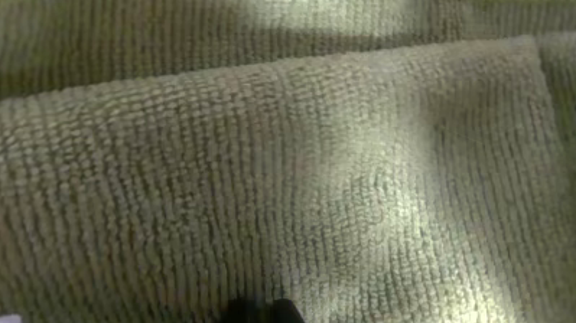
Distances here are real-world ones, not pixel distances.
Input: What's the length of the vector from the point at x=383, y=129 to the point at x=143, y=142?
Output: 52 mm
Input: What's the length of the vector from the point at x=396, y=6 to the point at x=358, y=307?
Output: 71 mm
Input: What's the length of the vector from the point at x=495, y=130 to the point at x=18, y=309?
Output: 113 mm
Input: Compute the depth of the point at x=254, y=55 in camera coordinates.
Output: 105 mm
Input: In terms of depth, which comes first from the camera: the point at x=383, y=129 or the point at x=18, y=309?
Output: The point at x=18, y=309
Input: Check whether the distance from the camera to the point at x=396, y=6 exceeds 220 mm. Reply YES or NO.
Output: NO
